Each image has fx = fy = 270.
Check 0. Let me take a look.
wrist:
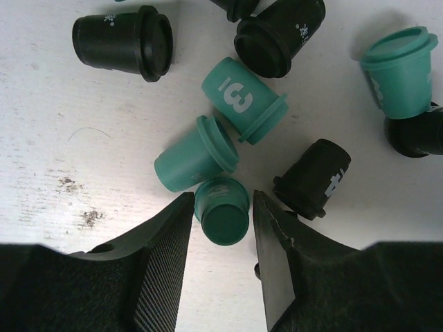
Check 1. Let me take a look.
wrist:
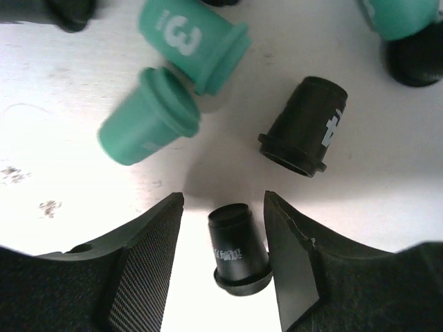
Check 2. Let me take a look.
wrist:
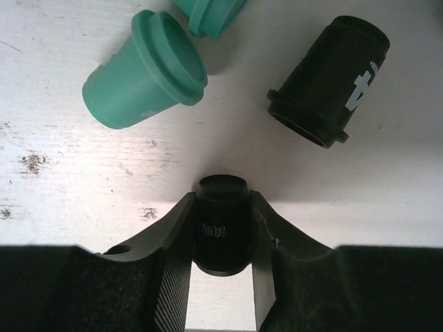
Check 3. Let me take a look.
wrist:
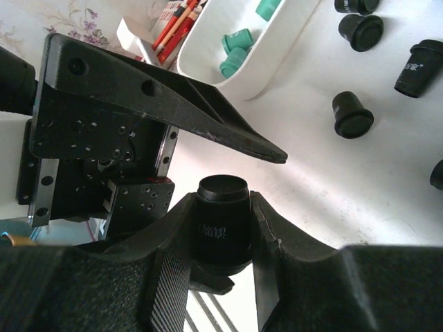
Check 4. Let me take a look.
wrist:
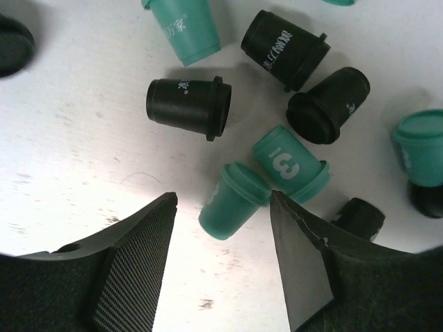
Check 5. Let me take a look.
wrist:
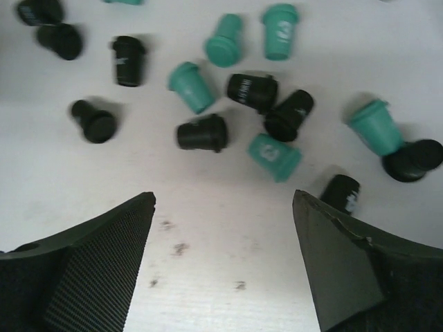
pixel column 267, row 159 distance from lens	23.4 cm.
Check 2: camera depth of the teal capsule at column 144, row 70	9.2 cm.
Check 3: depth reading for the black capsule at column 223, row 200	12.2 cm.
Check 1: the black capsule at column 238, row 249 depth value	13.6 cm.
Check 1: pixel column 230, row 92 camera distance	14.3 cm.
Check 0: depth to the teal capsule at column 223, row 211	14.0 cm.
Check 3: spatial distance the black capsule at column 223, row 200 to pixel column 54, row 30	67.7 cm.
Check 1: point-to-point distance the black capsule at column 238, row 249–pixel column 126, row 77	10.3 cm.
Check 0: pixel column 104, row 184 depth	17.4 cm.
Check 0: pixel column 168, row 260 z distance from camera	8.8 cm.
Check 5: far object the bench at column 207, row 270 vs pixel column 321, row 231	The bench at column 207, row 270.
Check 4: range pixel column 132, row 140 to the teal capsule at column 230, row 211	7.6 cm.
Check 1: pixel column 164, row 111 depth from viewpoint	11.0 cm.
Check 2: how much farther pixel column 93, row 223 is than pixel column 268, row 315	8.8 cm.
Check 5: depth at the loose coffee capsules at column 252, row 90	24.1 cm.
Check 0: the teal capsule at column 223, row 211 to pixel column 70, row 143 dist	10.5 cm.
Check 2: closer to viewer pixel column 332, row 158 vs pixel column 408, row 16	Pixel column 408, row 16.
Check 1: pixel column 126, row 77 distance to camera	13.7 cm.
